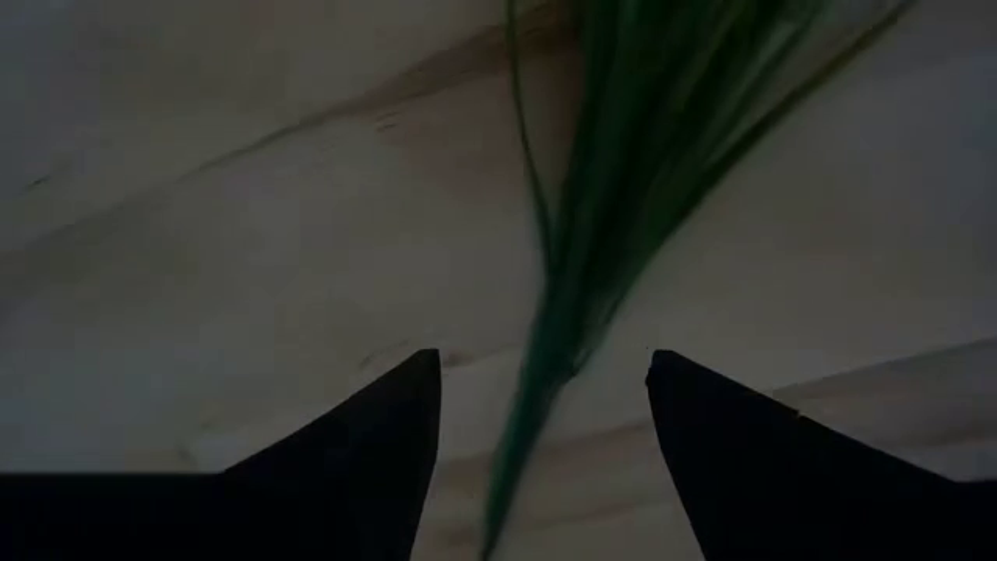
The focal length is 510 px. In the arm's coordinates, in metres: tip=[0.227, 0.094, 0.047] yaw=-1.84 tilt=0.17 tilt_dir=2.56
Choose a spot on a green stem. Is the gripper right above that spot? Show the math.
Green stem: pixel (549, 351)
Where the gripper would land: (546, 261)
Error right in the picture: about 0.002 m
Error up in the picture: about -0.033 m
Picture right, in the arm's axes = (cos(yaw), sin(yaw)) = (cos(-1.84), sin(-1.84)) = (-0.266, -0.964)
Picture up, in the arm's axes = (-sin(yaw), cos(yaw)) = (0.964, -0.266)
Move = error right * picture right + error up * picture up = 0.002 * (-0.266, -0.964) + (-0.033) * (0.964, -0.266) = (-0.032, 0.007) m
New position = tip + move = (0.227, 0.094) + (-0.032, 0.007) = (0.195, 0.101) m
Length of the move = sqrt((-0.032)^2 + 0.007^2) = 0.033 m
Lined up (within 0.02 m)? 0.033 >= 0.02, so no
